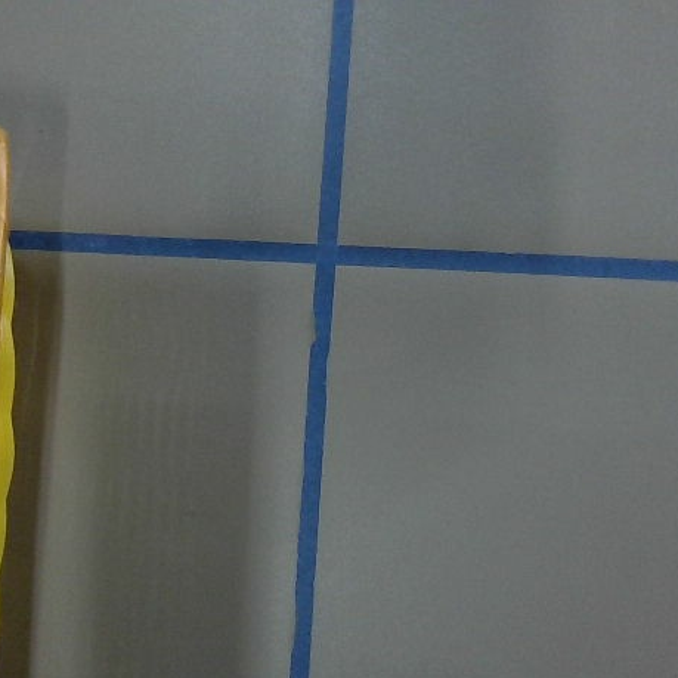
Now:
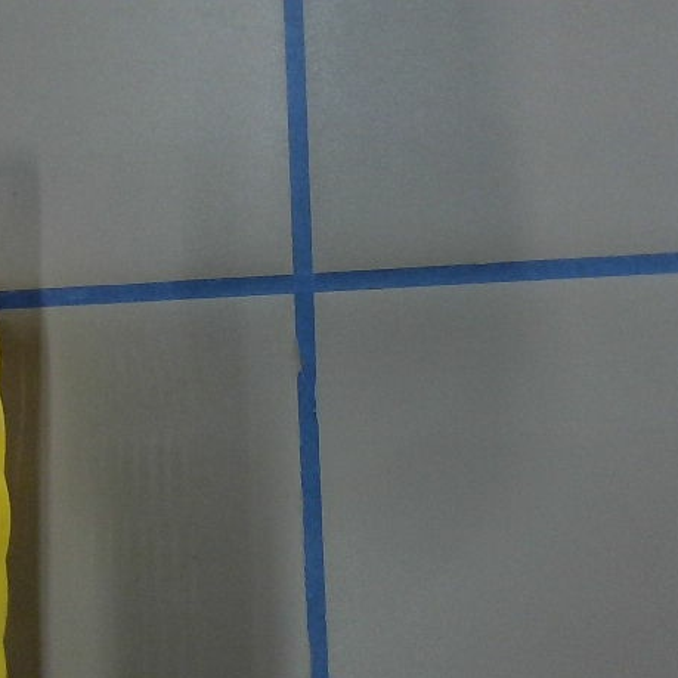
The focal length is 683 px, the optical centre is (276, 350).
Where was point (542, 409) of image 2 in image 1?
[550, 405]
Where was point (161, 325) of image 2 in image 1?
[179, 282]
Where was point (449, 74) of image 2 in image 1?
[499, 54]
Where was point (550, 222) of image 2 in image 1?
[582, 218]
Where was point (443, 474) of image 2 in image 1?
[445, 458]
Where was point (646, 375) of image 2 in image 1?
[656, 382]
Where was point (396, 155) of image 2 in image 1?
[434, 133]
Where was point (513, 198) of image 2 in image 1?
[547, 189]
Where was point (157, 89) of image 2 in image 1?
[196, 37]
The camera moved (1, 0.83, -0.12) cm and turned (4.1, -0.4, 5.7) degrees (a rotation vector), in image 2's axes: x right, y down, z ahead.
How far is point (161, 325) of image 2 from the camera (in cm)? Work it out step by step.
In image 1: (179, 282)
Lens distortion: small
With the camera's turn undone = (179, 282) rotated by (-4.1, 0.4, -5.7) degrees = (180, 341)
Disparity in x = 180 - 161 = 19 px
Pixels from centre = 180 - 276 = -96 px
Depth = (focal length * move right - pixels from centre * move ahead) / disparity = (683 * 1 - (-96) * (-0.12)) / 19 = (683 - 11.52) / 19 = 671.48 / 19 = 35.3 cm
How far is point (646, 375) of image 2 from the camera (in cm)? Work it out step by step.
In image 1: (656, 382)
Lens distortion: small
With the camera's turn undone = (656, 382) rotated by (-4.1, 0.4, -5.7) degrees = (668, 393)
Disparity in x = 668 - 646 = 22 px
Pixels from centre = 668 - 276 = 392 px
Depth = (focal length * move right - pixels from centre * move ahead) / disparity = (683 * 1 - 392 * (-0.12)) / 22 = (683 - (-47.04)) / 22 = 730.04 / 22 = 33.2 cm
